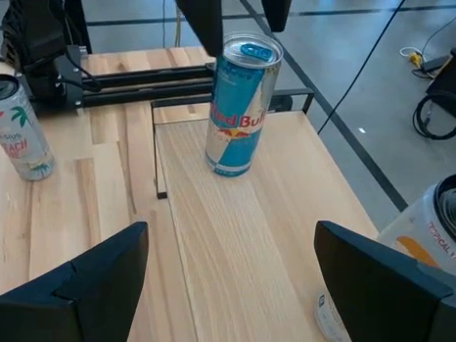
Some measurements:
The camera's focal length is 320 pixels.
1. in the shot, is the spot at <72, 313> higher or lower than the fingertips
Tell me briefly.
In the shot, the spot at <72, 313> appears lower than the fingertips.
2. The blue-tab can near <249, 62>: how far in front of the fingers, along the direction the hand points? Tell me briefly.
16.4 cm.
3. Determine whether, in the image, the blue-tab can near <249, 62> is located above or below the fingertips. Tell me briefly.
The blue-tab can near <249, 62> appears above the fingertips in the image.
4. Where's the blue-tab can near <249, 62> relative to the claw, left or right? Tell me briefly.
right
